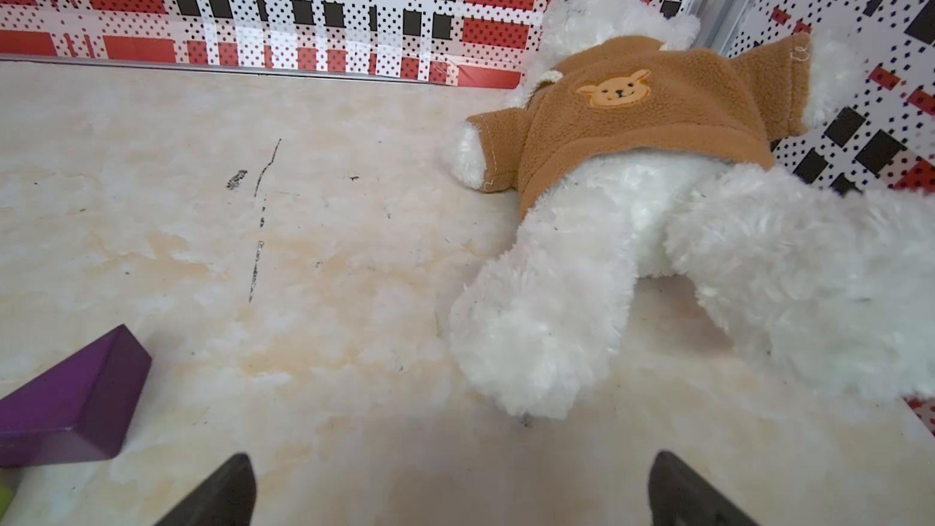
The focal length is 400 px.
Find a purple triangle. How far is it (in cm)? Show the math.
Position in the image: (60, 420)
Opposite edges: (34, 379), (84, 460)
Apparent size = sqrt((84 - 34)**2 + (460 - 379)**2) = 95 px
Physical size ~ 3.4 cm
Distance = focal length * physical size / apparent size = 400 * 3.4 / 95 = 14.3 cm
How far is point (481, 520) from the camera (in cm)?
15.9
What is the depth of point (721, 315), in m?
0.159
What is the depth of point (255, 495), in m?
0.098
